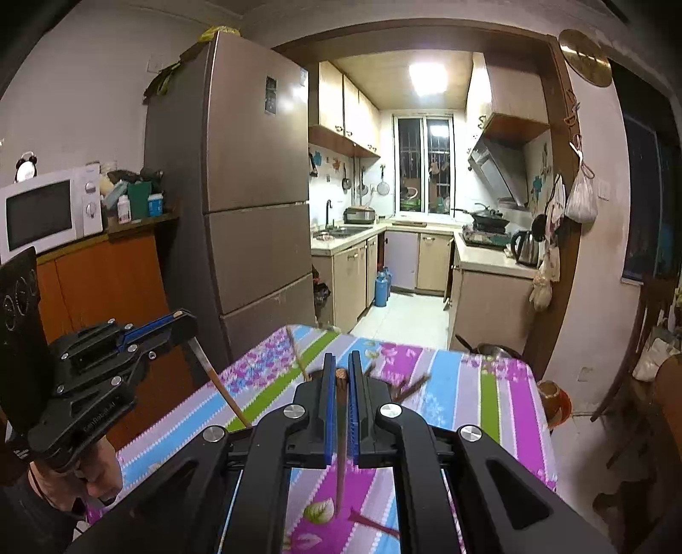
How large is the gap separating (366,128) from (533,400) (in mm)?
2748

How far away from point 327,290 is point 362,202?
6.292ft

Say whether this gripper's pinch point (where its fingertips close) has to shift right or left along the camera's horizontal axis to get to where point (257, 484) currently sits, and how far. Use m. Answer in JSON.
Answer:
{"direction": "left", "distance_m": 0.021}

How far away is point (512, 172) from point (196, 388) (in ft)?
7.84

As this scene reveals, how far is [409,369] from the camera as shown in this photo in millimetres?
608

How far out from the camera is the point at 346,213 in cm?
298.5

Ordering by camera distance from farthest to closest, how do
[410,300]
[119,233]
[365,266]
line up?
[410,300] > [365,266] > [119,233]

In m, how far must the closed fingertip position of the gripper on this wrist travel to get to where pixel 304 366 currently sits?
0.53

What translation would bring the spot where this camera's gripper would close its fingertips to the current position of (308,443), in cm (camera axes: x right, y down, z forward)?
(-1.0, 0.9, -6.2)

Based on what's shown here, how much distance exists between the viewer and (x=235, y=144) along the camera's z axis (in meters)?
0.72

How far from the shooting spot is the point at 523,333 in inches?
51.14

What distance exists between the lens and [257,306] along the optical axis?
953mm

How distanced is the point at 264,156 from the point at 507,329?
1554mm

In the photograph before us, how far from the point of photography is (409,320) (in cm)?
237.6

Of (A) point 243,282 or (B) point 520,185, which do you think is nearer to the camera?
(A) point 243,282

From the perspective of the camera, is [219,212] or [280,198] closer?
[219,212]

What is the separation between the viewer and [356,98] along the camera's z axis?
202.0cm

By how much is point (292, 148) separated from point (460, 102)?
8.029ft

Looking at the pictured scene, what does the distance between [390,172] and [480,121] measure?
70.94 inches

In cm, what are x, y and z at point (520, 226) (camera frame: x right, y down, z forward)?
(138.5, -49.5, 162.7)

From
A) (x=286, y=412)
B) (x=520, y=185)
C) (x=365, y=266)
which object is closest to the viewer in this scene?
(x=286, y=412)

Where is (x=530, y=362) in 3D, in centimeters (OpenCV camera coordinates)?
(112.3, 42.0, 120.2)

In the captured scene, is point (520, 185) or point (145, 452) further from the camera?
point (520, 185)

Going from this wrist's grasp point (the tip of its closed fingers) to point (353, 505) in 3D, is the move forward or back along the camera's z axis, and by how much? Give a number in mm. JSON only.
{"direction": "forward", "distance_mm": 157}

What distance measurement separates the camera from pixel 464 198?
2.80 m

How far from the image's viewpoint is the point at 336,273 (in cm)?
173.9

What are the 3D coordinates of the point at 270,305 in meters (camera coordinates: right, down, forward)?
(-0.275, 0.059, 1.020)
